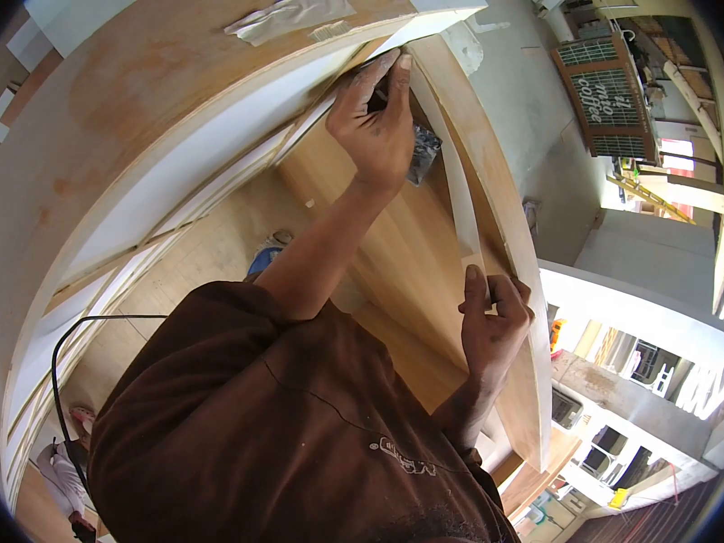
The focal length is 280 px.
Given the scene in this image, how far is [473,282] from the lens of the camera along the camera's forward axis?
0.273 m

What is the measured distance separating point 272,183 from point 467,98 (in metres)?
1.029

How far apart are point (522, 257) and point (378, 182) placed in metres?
0.204

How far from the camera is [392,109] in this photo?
230 mm

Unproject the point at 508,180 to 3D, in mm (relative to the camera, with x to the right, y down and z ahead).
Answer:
(168, -104, 274)

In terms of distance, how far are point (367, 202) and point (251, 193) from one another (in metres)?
0.988

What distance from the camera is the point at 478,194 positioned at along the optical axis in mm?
278

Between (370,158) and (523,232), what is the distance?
0.680ft

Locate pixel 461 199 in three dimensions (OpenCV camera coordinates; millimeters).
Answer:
(103, -75, 269)

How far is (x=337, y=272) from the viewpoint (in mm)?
320

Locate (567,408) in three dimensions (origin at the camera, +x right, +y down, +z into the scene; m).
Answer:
(2.106, 1.406, 1.997)

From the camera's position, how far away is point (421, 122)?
25.5 cm

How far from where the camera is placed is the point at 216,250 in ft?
3.640

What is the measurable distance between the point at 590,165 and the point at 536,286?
3.466 m

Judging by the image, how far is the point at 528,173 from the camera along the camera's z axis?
202.1 cm

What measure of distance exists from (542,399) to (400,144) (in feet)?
1.962

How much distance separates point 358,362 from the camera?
37.8 centimetres

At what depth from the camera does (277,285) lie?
1.020 feet
